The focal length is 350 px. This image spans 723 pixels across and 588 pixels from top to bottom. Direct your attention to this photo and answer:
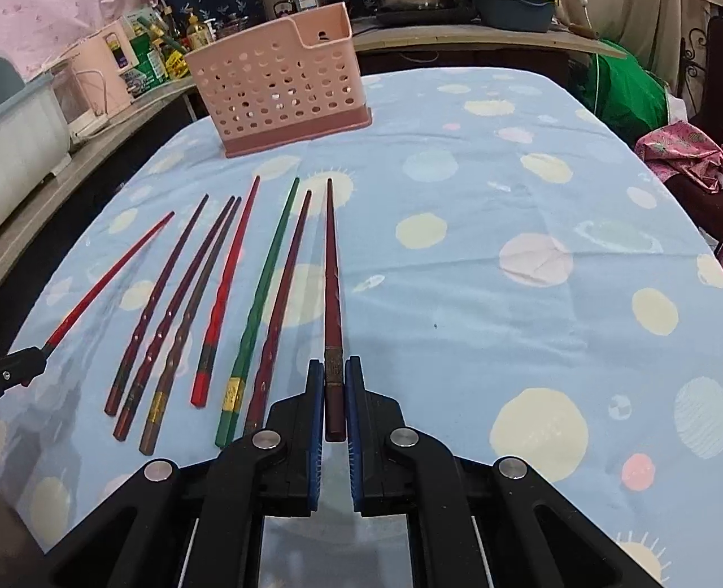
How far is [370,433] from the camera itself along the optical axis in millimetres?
80

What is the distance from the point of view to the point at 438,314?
188mm

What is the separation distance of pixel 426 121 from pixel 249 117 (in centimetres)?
20.0

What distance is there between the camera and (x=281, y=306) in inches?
8.23

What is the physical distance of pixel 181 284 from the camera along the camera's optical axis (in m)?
0.242

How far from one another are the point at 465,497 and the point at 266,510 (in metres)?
0.042

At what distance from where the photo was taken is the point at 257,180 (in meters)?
0.323

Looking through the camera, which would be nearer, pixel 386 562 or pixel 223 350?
pixel 386 562

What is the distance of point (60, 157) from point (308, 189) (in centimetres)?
51.4

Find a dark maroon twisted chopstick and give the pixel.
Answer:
[331,277]

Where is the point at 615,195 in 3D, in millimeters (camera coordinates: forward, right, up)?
(221, 209, 77)

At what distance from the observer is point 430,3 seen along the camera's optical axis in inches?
26.98

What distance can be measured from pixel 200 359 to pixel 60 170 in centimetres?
55.7

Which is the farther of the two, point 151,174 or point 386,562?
point 151,174

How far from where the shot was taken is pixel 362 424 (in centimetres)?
8.3

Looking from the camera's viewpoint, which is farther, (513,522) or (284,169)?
(284,169)

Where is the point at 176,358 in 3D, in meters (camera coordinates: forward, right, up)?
(0.198, -0.116, -0.042)

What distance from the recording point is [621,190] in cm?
22.5
